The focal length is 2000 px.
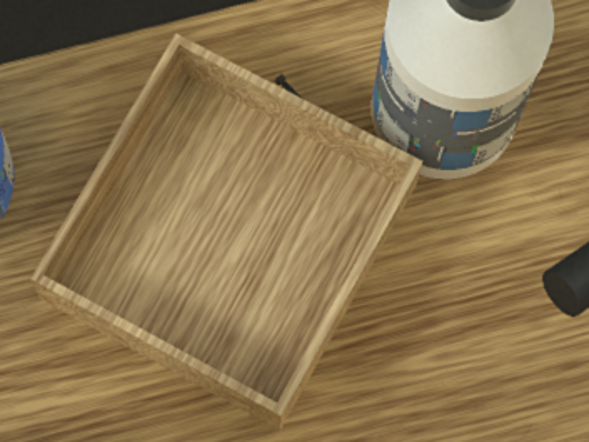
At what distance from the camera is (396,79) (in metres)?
0.848

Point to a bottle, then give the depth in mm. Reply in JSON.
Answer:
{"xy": [461, 55], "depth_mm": 808}

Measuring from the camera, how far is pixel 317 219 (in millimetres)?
927

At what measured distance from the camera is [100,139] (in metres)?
0.938

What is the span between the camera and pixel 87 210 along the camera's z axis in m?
0.900

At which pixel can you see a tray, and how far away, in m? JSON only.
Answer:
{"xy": [227, 231], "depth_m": 0.924}

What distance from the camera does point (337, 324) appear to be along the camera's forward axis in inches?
35.82

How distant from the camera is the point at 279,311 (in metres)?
0.915

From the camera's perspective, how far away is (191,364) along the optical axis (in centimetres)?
87.0

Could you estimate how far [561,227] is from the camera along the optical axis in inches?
36.65
